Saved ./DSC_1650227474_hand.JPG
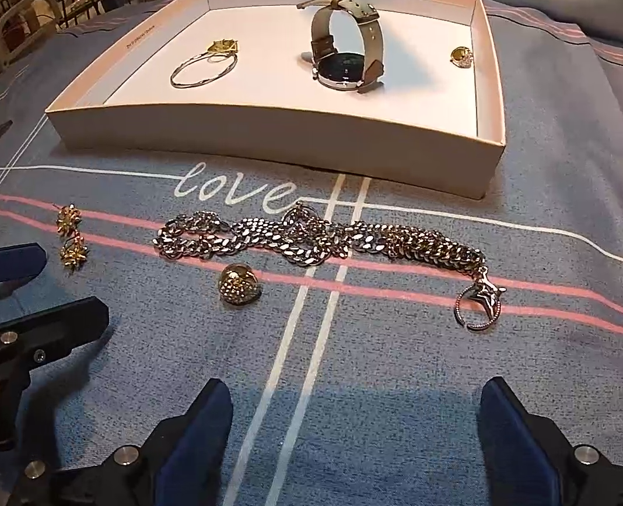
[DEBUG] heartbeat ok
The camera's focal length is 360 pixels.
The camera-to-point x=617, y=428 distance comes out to 3.6 inches.
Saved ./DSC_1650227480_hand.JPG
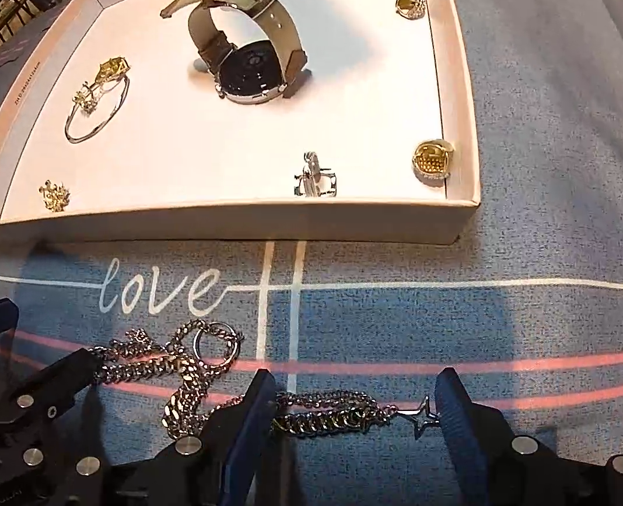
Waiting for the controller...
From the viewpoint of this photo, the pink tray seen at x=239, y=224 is 4.9 inches away.
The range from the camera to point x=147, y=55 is 7.6 inches.
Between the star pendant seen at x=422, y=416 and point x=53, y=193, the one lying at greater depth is point x=53, y=193.
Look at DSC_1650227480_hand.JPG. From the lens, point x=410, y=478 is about 4.1 inches away.
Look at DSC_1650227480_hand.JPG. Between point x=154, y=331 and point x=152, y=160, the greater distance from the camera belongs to point x=152, y=160.
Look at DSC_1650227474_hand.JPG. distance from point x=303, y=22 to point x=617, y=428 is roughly 14.4 inches
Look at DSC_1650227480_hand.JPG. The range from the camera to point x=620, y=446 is 3.3 inches.
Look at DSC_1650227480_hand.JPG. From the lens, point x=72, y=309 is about 5.8 inches away.
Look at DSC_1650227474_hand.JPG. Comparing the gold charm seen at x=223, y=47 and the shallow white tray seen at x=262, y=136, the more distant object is the gold charm.
